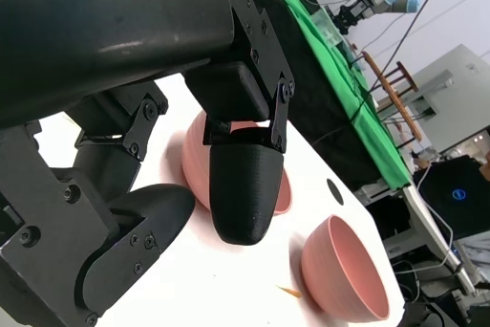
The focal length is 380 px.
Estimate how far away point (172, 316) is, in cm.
23.8
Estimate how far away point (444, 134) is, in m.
1.525
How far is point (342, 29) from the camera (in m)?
1.470
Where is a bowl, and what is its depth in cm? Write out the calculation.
Pixel: (343, 281)
Edge pixels: (316, 227), (363, 321)
Apparent size = √((363 - 316)² + (321 - 227)²) = 105 px
True size ≈ 10.1 cm
Distance = focal length · true size / apparent size = 380 · 10.1 / 105 = 36.6 cm
